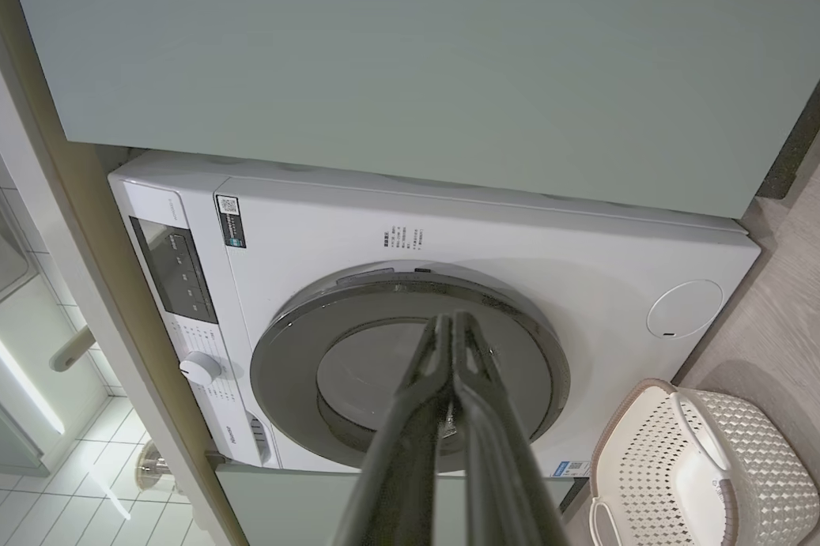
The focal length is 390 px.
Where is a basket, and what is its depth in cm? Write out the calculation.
Position in the image: (700, 481)
Edges: (592, 462), (799, 462)
Size in pixels = 799 - 592 = 207 px
True size ≈ 29.7 cm
Depth = focal length × true size / size in pixels = 390 × 29.7 / 207 = 56.0 cm
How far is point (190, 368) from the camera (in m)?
0.593
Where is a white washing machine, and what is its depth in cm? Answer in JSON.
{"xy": [307, 260], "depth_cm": 47.3}
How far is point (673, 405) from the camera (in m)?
0.465
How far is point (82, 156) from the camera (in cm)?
42.9
